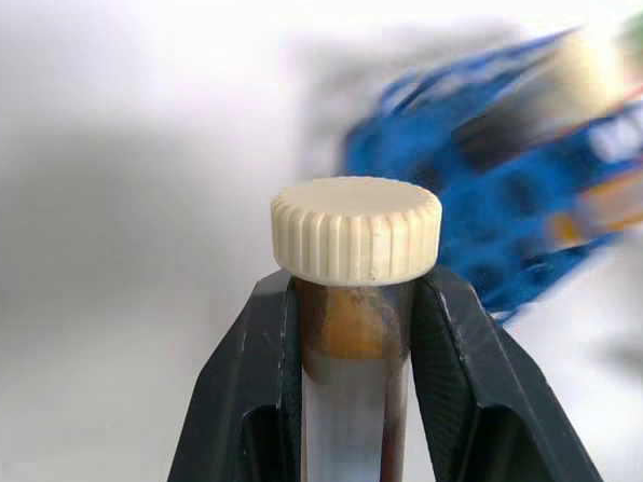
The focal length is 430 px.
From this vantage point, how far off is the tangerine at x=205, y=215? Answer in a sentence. I'd need a view that shows the tangerine, and this one doesn't.
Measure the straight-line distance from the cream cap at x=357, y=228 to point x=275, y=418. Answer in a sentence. A straight line from the cream cap at x=357, y=228 to point x=275, y=418 would be 32 millimetres long.
